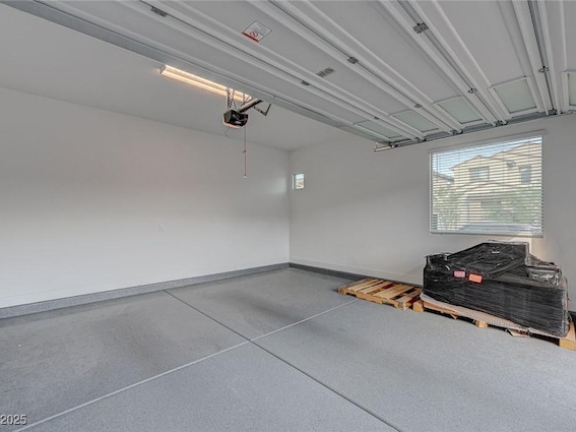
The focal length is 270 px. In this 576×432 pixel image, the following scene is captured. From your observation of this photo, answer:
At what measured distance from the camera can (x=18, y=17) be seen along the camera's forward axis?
2.36 m

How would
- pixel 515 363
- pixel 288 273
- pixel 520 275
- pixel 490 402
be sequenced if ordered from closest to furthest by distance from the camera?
pixel 490 402
pixel 515 363
pixel 520 275
pixel 288 273

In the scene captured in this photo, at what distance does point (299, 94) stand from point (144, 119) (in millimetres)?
3341

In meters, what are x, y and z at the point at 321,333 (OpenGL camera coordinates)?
(0.38, -1.33, -3.04)

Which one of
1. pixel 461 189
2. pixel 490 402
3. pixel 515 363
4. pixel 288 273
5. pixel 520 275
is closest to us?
pixel 490 402

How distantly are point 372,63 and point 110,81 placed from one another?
126 inches

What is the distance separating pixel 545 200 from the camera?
3.34 metres

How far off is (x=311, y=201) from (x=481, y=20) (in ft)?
16.0

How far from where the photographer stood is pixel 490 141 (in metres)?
3.76

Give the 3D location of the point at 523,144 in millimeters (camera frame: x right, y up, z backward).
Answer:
(3149, 950, -3521)

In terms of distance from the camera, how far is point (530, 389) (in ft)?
6.59

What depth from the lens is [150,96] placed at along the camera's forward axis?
12.6 feet

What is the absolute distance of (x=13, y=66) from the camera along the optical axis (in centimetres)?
314

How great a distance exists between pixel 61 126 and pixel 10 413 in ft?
12.3

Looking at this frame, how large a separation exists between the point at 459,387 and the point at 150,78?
14.6ft

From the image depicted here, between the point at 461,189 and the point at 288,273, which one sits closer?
the point at 461,189

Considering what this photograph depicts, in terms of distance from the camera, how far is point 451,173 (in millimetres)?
4197

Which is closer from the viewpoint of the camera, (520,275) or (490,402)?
(490,402)

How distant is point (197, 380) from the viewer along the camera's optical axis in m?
2.22

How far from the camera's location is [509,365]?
7.66 feet

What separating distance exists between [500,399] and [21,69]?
5.67m

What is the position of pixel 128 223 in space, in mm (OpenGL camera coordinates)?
(-2736, -122, -4704)

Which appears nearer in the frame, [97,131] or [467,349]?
[467,349]
